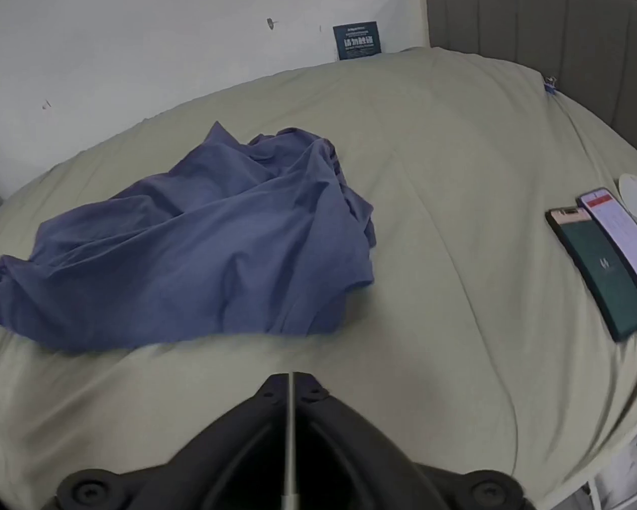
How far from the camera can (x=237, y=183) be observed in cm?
33.6

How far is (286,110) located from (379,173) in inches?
12.34

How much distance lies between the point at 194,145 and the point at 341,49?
30.41 inches

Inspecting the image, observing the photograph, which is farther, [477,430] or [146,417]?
[146,417]

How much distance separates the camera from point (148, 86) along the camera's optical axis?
823mm

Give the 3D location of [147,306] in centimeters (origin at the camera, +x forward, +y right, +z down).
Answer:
(23.5, -16.1, 4.9)

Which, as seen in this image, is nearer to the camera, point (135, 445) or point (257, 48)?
point (135, 445)

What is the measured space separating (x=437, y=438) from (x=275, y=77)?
39.63 inches

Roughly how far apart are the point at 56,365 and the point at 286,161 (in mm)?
393

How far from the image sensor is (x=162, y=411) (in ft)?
0.628

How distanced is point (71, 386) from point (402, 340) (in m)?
0.331

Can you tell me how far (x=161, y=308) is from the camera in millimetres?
233

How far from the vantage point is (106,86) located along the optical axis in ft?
2.502

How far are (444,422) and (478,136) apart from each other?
1.280ft

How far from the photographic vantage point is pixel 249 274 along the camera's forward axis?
232 millimetres

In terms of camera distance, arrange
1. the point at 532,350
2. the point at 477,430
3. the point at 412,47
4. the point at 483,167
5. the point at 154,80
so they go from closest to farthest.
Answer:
the point at 477,430, the point at 532,350, the point at 483,167, the point at 154,80, the point at 412,47

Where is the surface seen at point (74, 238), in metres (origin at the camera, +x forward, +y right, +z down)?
(0.336, -0.377, -0.026)

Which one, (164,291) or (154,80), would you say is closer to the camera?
(164,291)

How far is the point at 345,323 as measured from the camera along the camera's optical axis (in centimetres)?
22.8

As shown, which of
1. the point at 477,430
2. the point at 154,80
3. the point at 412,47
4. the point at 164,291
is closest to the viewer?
the point at 477,430

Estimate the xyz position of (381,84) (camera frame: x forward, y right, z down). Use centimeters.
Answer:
(56.8, 15.0, -38.4)

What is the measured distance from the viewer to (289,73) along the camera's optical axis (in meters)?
0.826

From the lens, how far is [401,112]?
45.0 centimetres
